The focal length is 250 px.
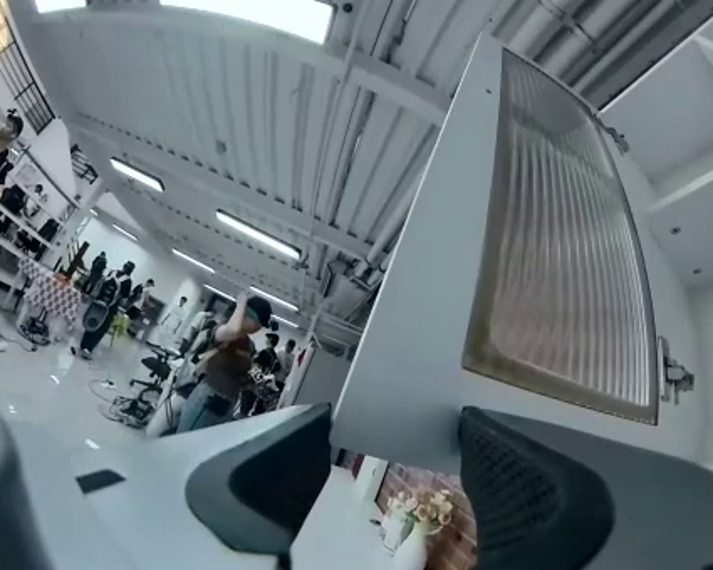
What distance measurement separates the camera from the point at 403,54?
45.49 inches

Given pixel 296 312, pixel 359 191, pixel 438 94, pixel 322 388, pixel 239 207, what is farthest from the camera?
pixel 296 312

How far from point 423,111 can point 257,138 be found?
1665 mm

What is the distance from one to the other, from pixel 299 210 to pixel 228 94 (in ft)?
4.770

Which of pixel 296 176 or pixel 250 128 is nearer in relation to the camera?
pixel 250 128

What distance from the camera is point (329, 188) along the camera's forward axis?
96.47 inches

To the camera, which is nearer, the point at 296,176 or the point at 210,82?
the point at 210,82

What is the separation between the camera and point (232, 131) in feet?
7.241

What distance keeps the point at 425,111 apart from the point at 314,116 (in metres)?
0.948

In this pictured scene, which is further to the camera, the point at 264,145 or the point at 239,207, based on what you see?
the point at 239,207

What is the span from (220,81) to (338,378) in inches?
105.66

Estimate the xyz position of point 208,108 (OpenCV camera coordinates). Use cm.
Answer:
(-144.2, -164.3, 200.8)

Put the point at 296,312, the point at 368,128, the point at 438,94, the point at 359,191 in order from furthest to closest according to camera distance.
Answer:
the point at 296,312 > the point at 359,191 > the point at 368,128 > the point at 438,94

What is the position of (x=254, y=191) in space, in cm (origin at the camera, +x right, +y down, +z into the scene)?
(-125.8, -111.7, 295.8)

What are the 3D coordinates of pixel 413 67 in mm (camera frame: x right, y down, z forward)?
(288, -1280, 1201)

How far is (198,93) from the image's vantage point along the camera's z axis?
1873 millimetres

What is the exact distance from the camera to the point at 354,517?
2.888ft

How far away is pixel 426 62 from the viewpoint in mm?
1145

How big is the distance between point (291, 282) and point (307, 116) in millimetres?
3130

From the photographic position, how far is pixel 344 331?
296.4 cm

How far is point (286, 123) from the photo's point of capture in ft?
6.311

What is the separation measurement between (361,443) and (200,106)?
3.028 metres

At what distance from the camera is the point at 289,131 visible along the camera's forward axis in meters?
1.987
